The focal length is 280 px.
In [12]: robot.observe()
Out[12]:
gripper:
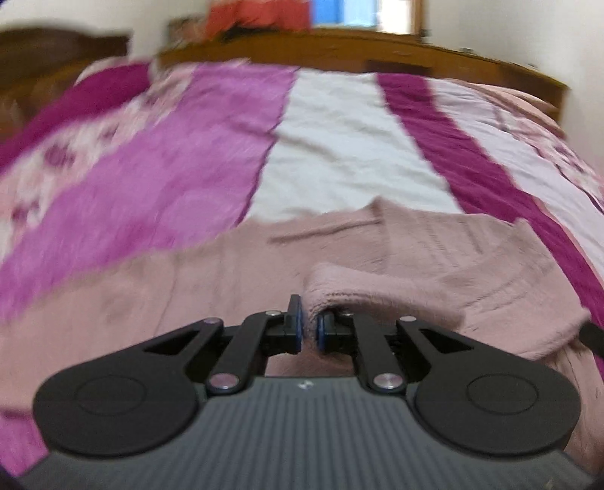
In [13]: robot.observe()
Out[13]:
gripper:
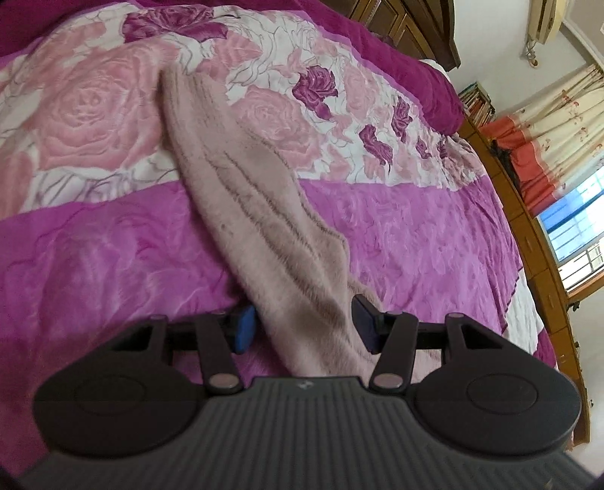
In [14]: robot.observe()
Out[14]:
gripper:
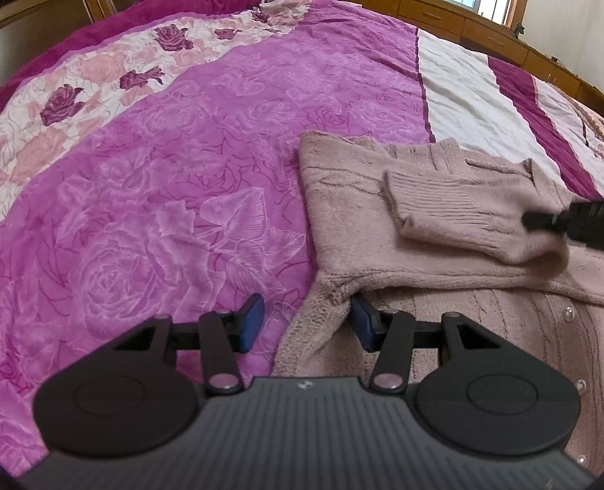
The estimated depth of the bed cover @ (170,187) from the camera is 211 mm.
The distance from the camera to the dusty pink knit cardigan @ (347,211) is 196 mm.
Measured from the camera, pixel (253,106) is 324 mm away.
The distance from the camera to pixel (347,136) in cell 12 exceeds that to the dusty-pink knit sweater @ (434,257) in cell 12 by 281 mm.
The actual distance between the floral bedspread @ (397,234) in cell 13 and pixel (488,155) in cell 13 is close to 2205 mm.
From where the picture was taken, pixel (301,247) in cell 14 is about 185 mm away.
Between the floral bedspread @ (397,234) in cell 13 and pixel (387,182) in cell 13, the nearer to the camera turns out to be the floral bedspread @ (397,234) in cell 13.
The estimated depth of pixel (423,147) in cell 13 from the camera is 804 mm.
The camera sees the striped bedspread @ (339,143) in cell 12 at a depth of 511 mm.
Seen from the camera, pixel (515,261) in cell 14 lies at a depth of 178 mm.
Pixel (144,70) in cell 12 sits 982 mm from the camera.
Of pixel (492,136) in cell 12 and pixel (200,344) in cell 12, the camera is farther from pixel (492,136) in cell 12.
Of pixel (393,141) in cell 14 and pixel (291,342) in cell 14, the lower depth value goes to pixel (291,342) in cell 14.
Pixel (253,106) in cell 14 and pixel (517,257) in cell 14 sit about 329 mm from each other.
